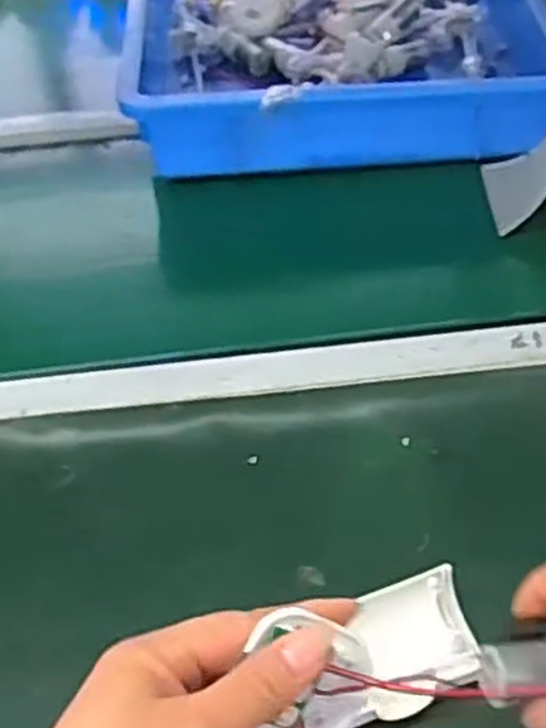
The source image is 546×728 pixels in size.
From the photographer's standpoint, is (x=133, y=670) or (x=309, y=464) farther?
(x=309, y=464)

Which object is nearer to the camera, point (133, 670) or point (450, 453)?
point (133, 670)

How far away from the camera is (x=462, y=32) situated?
34.99 inches

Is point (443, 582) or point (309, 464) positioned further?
point (309, 464)

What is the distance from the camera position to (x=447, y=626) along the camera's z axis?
1.524 feet

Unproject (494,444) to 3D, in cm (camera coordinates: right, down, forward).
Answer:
(14.9, 5.4, 58.1)

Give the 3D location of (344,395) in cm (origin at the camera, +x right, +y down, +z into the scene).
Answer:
(4.8, 2.1, 58.9)

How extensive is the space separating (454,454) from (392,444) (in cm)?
4.3

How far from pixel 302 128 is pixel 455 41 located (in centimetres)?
24.2

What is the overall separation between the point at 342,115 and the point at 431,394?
0.27 m

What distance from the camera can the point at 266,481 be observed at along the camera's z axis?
1.833 feet

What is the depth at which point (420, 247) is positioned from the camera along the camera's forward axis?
2.761 ft

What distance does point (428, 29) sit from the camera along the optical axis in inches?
35.04

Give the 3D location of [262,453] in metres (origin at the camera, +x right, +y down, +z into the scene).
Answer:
(-0.006, 0.058, 0.571)

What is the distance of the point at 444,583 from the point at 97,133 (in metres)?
0.56

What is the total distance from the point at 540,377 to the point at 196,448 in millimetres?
240

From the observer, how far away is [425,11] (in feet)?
2.94

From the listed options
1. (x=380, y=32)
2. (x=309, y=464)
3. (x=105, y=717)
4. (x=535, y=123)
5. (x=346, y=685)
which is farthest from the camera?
(x=380, y=32)

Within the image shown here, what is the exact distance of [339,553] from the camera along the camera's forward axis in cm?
52.2

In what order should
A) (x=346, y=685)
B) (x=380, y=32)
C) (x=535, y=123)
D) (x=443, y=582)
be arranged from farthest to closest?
1. (x=380, y=32)
2. (x=535, y=123)
3. (x=443, y=582)
4. (x=346, y=685)

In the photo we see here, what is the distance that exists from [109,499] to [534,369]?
0.30m

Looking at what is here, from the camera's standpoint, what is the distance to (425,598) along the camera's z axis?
468 millimetres

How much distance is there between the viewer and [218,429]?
58.7cm
